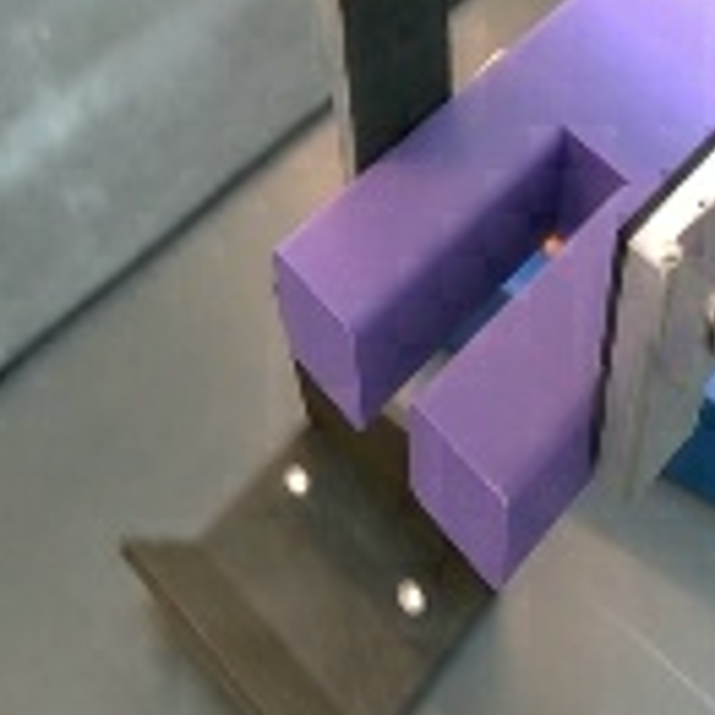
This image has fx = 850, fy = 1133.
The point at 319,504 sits 39.9cm from the camera.
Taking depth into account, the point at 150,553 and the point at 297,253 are 25.1cm apart.
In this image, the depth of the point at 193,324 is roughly 49.1cm.
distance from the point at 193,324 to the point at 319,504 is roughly 13.3cm
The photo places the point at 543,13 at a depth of 60.1cm.
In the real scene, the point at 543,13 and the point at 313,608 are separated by 37.9cm, point to point.
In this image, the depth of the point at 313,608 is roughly 37.0cm.
